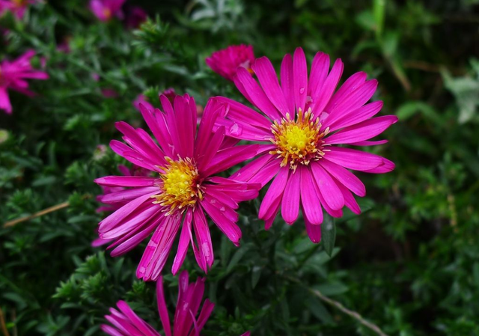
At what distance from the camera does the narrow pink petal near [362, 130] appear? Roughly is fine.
Around 5 inches
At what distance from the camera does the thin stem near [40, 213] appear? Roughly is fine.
Around 6 inches
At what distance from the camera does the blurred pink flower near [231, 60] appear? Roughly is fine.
Around 6 inches
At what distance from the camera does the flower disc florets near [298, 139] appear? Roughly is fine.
Around 5 inches
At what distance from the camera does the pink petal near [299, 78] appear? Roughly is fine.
Around 5 inches
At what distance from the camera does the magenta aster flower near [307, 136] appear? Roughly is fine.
Around 5 inches
